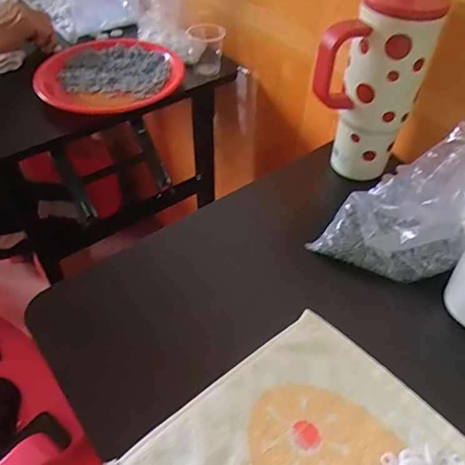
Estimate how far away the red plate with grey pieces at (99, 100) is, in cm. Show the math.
Endpoints: (32, 88), (185, 67)
True span ~ 25.8 cm
Span in the image = sqrt((185 - 32)**2 + (88 - 67)**2) = 154 px
Focal length ~ 440 px
Distance from the camera = focal length * true span / span in the image = 440 * 25.8 / 154 = 73.7 cm
